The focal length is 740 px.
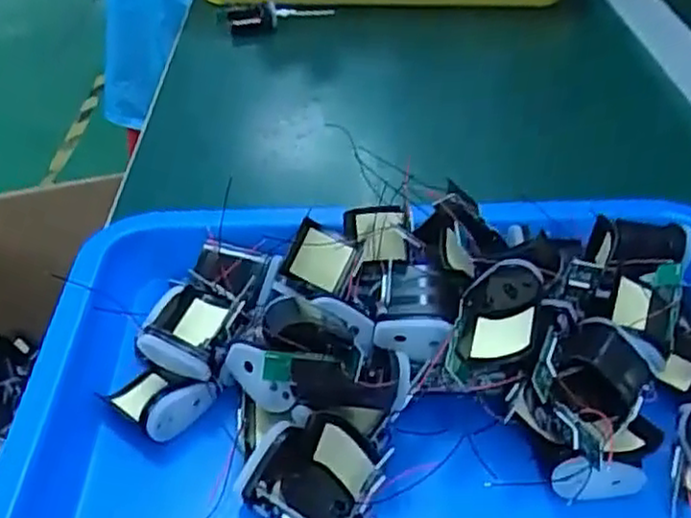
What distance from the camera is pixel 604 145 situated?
0.869 m

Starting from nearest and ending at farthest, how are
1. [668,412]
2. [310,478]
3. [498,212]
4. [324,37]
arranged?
[310,478] → [668,412] → [498,212] → [324,37]

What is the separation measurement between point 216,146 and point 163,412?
0.537 metres

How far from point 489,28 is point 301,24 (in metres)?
0.186

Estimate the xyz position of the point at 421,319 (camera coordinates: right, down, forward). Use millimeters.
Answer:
(32, 25, 309)

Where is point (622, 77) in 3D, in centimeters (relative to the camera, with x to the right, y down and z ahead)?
(29.2, -19.2, 79.1)

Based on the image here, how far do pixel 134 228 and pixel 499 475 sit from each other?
0.710 feet

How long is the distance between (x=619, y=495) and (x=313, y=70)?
0.472 meters

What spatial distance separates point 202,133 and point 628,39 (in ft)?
1.464

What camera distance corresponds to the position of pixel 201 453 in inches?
11.99

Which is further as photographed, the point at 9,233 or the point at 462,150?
the point at 9,233

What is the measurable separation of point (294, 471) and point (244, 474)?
0.020 meters

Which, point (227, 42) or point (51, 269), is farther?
point (51, 269)

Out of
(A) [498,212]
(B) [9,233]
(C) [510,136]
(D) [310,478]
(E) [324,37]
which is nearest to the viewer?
(D) [310,478]

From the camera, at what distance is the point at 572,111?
823 mm

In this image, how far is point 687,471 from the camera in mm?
297

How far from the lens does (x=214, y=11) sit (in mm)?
708

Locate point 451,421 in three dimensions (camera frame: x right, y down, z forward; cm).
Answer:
(4.5, 6.9, 31.5)

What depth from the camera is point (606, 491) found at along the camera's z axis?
0.956 feet

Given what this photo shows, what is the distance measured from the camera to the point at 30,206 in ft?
3.444

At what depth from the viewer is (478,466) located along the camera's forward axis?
0.305 meters

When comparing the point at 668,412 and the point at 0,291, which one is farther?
the point at 0,291

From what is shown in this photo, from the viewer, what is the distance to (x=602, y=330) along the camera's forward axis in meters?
0.309
